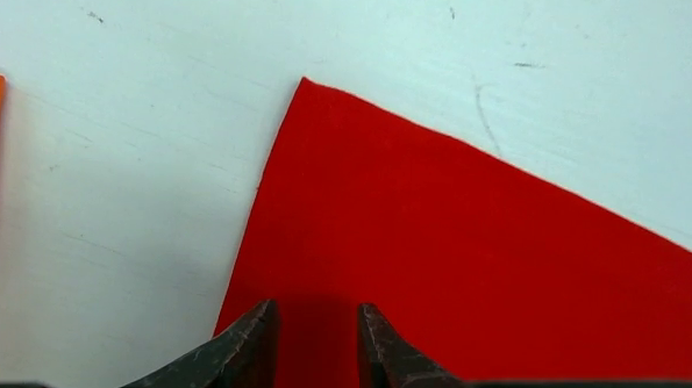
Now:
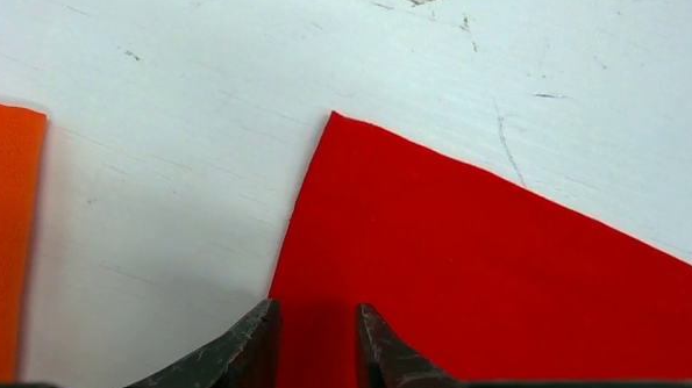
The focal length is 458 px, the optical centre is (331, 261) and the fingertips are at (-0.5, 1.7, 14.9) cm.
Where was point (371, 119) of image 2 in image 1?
[343, 85]
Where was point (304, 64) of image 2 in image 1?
[274, 28]
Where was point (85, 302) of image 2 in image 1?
[47, 275]
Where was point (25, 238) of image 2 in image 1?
out of view
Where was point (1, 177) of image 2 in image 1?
out of view
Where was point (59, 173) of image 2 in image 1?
[20, 138]
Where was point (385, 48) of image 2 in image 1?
[359, 13]
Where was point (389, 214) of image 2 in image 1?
[360, 184]
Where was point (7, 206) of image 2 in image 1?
out of view
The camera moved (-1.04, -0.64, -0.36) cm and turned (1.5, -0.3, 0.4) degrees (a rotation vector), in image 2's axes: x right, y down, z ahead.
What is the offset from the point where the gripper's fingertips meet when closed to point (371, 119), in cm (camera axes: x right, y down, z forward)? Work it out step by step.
Same point in image 1: (343, 85)
Lens distortion: small
With the camera's turn undone = (343, 85) rotated by (-1.5, 0.3, -0.4) degrees = (344, 99)
Shift in x = 344 - 371 = -27 px
Pixels from centre = 344 - 331 = 13 px
Depth = (focal length · move right - pixels from centre · move ahead) / shift = (458 · (-1.04) - 13 · (-0.36)) / (-27) = (-476.32 - (-4.68)) / (-27) = -471.64 / (-27) = 17.5 cm
Right of the camera = (x - centre x) · depth / focal length = (371 - 331) · 17.5 / 458 = 1.5 cm
Down from the camera = (y - centre y) · depth / focal length = (119 - 261) · 17.5 / 458 = -5.4 cm
From the fingertips = (right, down, depth) - fingertips = (1.5, -5.4, 17.5) - (-0.5, 1.7, 14.9) = (2.0, -7.1, 2.6) cm
Would the fingertips close on that exact spot? no
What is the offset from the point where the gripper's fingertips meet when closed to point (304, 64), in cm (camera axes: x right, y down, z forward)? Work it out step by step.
Same point in image 1: (274, 28)
Lens distortion: small
With the camera's turn undone = (274, 28) rotated by (-1.5, 0.3, -0.4) degrees = (276, 43)
Shift in x = 276 - 304 = -28 px
Pixels from centre = 276 - 331 = -55 px
Depth = (focal length · move right - pixels from centre · move ahead) / shift = (458 · (-1.04) - (-55) · (-0.36)) / (-28) = (-476.32 - 19.8) / (-28) = -496.12 / (-28) = 17.7 cm
Right of the camera = (x - centre x) · depth / focal length = (304 - 331) · 17.7 / 458 = -1.0 cm
Down from the camera = (y - centre y) · depth / focal length = (64 - 261) · 17.7 / 458 = -7.6 cm
From the fingertips = (right, down, depth) - fingertips = (-1.0, -7.6, 17.7) - (-0.5, 1.7, 14.9) = (-0.5, -9.3, 2.8) cm
Would the fingertips close on that exact spot? no
